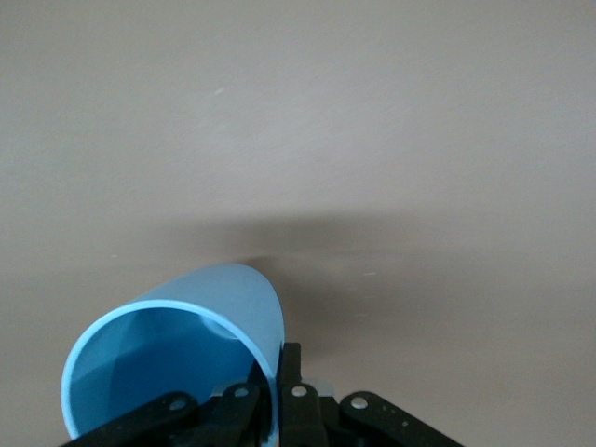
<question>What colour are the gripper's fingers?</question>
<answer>The gripper's fingers are black.</answer>
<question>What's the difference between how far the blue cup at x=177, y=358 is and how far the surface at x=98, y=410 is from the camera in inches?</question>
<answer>2.0 inches</answer>
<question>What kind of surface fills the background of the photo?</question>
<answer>A plain, greyish surface</answer>
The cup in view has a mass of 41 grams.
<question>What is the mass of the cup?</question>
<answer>The mass of the cup is 41 grams.</answer>
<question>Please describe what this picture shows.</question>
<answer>The picture shows a light blue cup tilted on its side with its open end facing the camera, held by a black gripper against a plain greyish surface.</answer>
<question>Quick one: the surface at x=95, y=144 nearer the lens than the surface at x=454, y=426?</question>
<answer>yes</answer>
